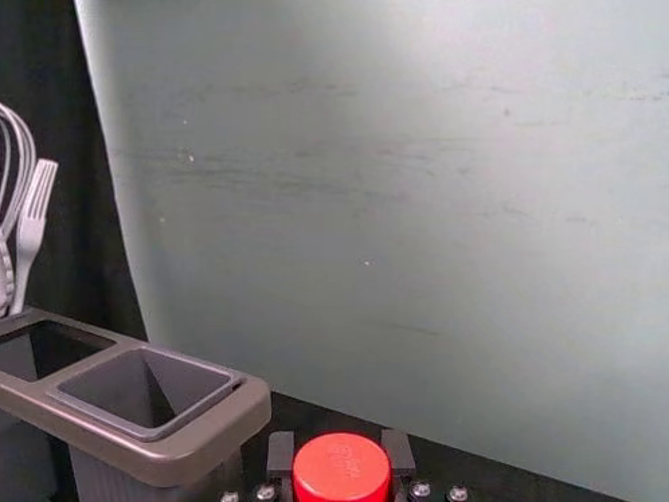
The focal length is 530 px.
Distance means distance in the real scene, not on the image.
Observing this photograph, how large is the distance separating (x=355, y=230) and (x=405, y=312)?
0.445 feet

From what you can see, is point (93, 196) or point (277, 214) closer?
point (277, 214)

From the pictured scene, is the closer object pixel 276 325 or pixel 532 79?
pixel 532 79

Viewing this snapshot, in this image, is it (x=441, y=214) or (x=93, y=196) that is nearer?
(x=441, y=214)

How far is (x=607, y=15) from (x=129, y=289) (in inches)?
31.01

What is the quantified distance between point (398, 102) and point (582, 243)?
279 mm

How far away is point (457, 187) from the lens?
0.675 m

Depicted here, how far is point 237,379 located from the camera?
0.211 metres

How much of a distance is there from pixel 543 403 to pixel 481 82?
1.349 ft

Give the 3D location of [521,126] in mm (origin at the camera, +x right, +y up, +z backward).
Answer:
(215, 143, -622)

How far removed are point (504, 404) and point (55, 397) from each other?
64.0 cm

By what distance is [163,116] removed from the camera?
879mm

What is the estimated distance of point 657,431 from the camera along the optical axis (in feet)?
2.096

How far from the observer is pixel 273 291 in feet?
2.823

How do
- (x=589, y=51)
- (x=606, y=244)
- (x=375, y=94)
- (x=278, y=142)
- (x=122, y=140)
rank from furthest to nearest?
(x=122, y=140) > (x=278, y=142) > (x=375, y=94) > (x=606, y=244) > (x=589, y=51)

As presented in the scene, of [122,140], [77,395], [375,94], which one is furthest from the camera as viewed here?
[122,140]

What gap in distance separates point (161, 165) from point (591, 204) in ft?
2.199

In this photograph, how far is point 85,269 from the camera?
90.6cm

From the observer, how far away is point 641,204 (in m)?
0.586

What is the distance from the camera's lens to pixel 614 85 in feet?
1.870

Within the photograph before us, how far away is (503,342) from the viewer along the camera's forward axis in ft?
2.296

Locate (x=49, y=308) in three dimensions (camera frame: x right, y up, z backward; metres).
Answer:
(-0.520, -0.104, -0.929)

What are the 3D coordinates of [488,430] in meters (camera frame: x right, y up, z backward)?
(0.212, -0.249, -0.742)
